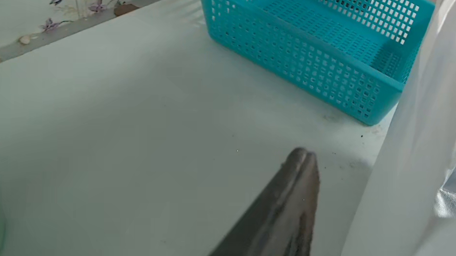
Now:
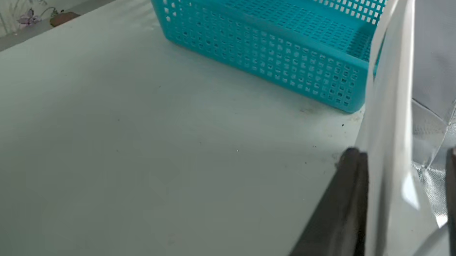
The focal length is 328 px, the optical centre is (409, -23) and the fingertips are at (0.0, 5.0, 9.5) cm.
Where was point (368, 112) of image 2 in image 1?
[396, 127]
